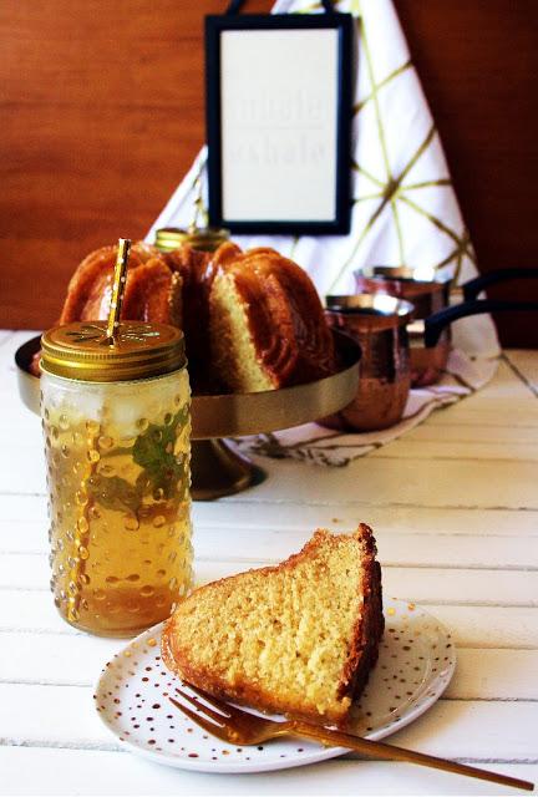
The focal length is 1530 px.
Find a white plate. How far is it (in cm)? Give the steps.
Location: (194, 749)
Edges: (105, 724), (453, 669)
Size in pixels = sqrt((453 - 105)^2 + (724 - 669)^2) = 352 px
Physical size ≈ 17.3 cm
Depth = focal length * physical size / size in pixels = 1530 * 17.3 / 352 = 75.2 cm
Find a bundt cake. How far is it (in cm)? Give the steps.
Location: (217, 313)
Edges: (77, 270), (331, 345)
Size in pixels = sqrt((331 - 77)^2 + (345 - 270)^2) = 265 px
Physical size ≈ 17.9 cm
Depth = focal length * physical size / size in pixels = 1530 * 17.9 / 265 = 103.3 cm
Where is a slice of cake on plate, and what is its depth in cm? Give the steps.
Location: (287, 630)
Edges: (174, 670), (379, 595)
Size in pixels = sqrt((379 - 174)^2 + (670 - 595)^2) = 218 px
Physical size ≈ 10.7 cm
Depth = focal length * physical size / size in pixels = 1530 * 10.7 / 218 = 75.1 cm
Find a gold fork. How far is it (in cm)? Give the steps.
Location: (270, 729)
Edges: (168, 699), (532, 783)
Size in pixels = sqrt((532 - 168)^2 + (783 - 699)^2) = 374 px
Physical size ≈ 17.6 cm
Depth = focal length * physical size / size in pixels = 1530 * 17.6 / 374 = 72.0 cm
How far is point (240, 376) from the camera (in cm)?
103.5
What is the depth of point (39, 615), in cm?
85.3
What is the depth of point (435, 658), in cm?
78.6
